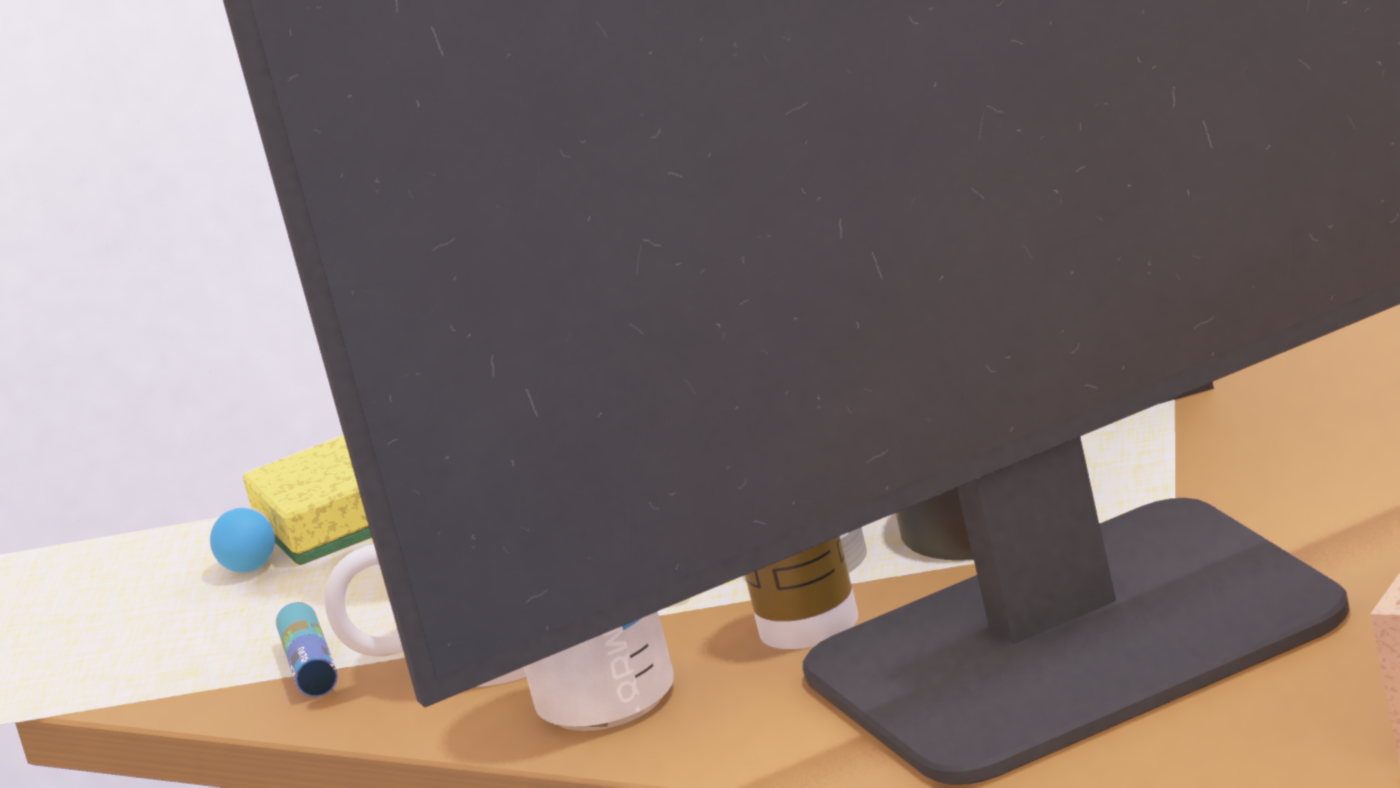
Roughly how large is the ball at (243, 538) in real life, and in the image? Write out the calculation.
Physical size ≈ 3.3 cm
Endpoints: (219, 563), (265, 517)
Size in the image = √((265 − 219)² + (563 − 517)²) = 65 px
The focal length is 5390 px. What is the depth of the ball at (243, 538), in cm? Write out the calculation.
Distance = focal length × physical size ÷ size in the image = 5390 × 3.3 ÷ 65 = 273.6 cm
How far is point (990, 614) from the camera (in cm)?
250.1
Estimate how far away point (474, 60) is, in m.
2.277
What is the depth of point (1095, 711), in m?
2.411
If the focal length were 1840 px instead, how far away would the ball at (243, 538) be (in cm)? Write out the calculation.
Distance = focal length × physical size ÷ size in the image = 1840 × 3.3 ÷ 65 = 93.4 cm
